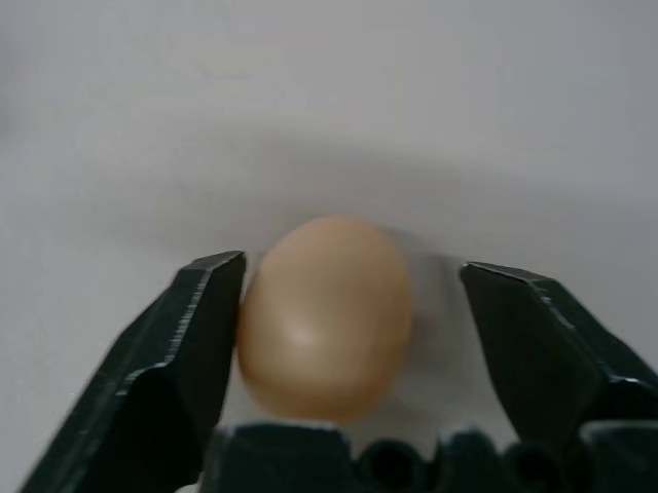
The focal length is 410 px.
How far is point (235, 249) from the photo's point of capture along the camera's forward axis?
0.377ft

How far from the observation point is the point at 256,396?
84mm

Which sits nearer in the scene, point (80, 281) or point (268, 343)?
point (268, 343)

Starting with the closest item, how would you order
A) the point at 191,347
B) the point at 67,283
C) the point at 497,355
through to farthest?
the point at 191,347 < the point at 497,355 < the point at 67,283

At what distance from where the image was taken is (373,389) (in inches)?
3.22

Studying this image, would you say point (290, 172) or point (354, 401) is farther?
point (290, 172)

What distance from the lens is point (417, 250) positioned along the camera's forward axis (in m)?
0.117

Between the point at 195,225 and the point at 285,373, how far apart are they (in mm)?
56

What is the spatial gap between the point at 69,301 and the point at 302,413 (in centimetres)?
7.0

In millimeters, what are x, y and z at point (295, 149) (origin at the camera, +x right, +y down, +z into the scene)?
(-8, -30, 125)

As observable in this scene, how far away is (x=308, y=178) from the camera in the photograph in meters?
0.123

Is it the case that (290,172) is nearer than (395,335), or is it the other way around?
(395,335)

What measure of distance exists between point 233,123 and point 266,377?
80 millimetres

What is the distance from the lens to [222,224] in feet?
0.383

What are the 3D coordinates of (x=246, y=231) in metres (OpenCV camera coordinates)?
(-0.022, -0.004, 0.117)

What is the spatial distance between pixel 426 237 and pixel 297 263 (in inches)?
1.90

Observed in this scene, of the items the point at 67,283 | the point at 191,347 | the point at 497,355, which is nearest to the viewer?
the point at 191,347

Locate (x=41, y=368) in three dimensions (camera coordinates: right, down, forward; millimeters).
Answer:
(-70, 31, 100)

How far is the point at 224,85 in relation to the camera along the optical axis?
0.427 ft

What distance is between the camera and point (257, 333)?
0.273 feet

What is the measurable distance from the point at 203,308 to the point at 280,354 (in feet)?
0.064

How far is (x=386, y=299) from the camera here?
86mm

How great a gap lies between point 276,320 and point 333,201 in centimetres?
5.0
